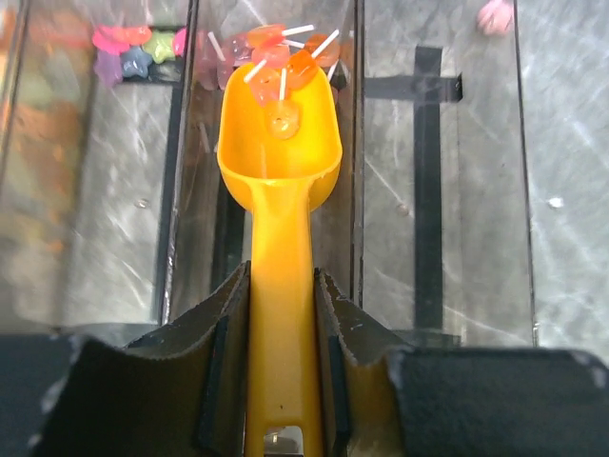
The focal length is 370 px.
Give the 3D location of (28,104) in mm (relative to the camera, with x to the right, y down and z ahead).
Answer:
(-168, -77, 225)

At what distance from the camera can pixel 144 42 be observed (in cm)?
23.7

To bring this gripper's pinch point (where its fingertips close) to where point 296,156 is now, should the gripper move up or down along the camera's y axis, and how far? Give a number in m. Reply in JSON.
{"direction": "up", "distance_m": 0.059}

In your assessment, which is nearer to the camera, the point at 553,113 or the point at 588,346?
the point at 588,346

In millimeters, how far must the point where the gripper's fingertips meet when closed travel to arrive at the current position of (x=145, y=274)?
108

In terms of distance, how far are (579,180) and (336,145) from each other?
168 mm

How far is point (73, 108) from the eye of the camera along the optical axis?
8.99 inches

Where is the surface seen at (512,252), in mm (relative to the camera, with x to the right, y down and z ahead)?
(127, 13, 225)

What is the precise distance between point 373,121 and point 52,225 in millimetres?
204

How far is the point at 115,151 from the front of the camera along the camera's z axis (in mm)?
226

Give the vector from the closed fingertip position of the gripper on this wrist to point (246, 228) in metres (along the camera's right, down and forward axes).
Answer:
(-0.027, -0.019, 0.072)

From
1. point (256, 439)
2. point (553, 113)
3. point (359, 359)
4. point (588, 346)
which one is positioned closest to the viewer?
point (359, 359)

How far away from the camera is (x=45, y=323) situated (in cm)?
21.0

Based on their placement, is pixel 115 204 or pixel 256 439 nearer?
pixel 256 439

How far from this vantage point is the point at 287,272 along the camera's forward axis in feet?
0.424

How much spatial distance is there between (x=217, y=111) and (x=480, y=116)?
16.8 cm

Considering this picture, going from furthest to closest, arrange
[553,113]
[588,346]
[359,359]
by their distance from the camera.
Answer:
[553,113] > [588,346] > [359,359]

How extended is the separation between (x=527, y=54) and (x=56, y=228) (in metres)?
0.319

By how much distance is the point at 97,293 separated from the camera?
0.698 ft

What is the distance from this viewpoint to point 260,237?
139mm

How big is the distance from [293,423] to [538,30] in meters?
0.288

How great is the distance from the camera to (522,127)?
238 mm

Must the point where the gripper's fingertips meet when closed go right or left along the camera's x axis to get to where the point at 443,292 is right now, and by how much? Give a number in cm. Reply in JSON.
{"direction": "right", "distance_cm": 8.9}

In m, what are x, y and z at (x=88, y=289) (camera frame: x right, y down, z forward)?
(-0.123, 0.034, 0.213)

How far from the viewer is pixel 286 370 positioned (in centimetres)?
11.0

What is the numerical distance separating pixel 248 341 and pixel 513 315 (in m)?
0.175
